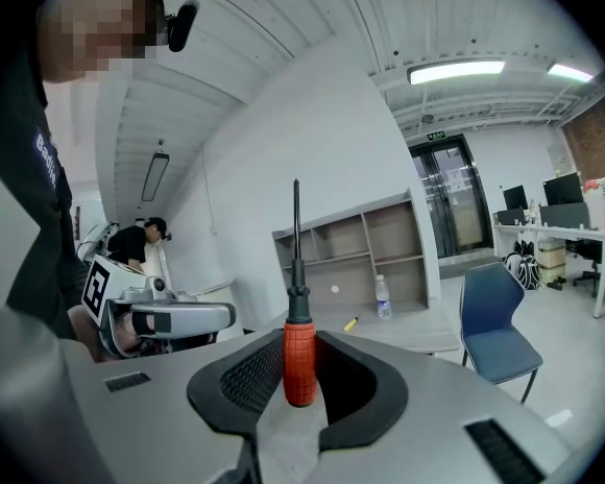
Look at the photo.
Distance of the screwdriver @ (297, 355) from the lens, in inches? Approx. 3.6 inches.
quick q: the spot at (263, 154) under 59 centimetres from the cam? No.
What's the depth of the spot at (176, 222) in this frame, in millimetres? Approx. 2448 millimetres.
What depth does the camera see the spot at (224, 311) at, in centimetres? Approx. 13.2 centimetres.
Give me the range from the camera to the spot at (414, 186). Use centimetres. Approx. 72.6 centimetres.
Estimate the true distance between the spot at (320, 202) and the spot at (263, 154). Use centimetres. Approx. 70.4 centimetres.
